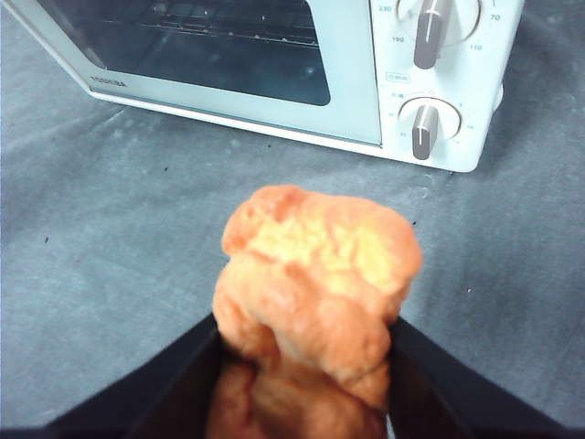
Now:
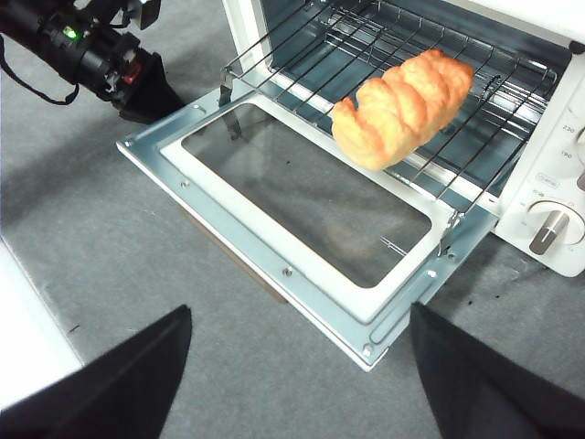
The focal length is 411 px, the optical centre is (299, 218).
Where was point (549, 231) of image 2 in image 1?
[421, 130]
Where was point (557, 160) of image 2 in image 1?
[394, 50]
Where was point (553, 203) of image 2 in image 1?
[416, 100]
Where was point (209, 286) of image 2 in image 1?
[118, 331]
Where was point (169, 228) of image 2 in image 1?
[58, 286]
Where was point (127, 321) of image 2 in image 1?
[40, 405]
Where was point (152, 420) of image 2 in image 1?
on the gripper
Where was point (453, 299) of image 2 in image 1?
hidden
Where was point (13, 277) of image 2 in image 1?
out of view
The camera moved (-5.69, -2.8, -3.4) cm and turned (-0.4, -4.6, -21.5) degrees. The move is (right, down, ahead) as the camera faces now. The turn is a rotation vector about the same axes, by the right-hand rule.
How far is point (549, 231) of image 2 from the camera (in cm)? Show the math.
Match in image 1: (421, 130)
Lens distortion: small
Corrected for the turn = (421, 130) rotated by (0.4, 4.6, 21.5) degrees = (483, 183)
Parallax in x = 483 - 549 = -66 px
Pixels from centre = 483 - 299 = 184 px
Depth = (focal length · move right - pixels from centre · move ahead) / parallax = (411 · (-5.69) - 184 · (-3.4)) / (-66) = (-2338.59 - (-625.6)) / (-66) = -1712.99 / (-66) = 26.0 cm
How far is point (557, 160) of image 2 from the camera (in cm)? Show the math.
Match in image 1: (394, 50)
Lens distortion: small
Corrected for the turn = (394, 50) rotated by (0.4, 4.6, 21.5) degrees = (487, 96)
Parallax in x = 487 - 557 = -70 px
Pixels from centre = 487 - 299 = 188 px
Depth = (focal length · move right - pixels from centre · move ahead) / parallax = (411 · (-5.69) - 188 · (-3.4)) / (-70) = (-2338.59 - (-639.2)) / (-70) = -1699.39 / (-70) = 24.3 cm
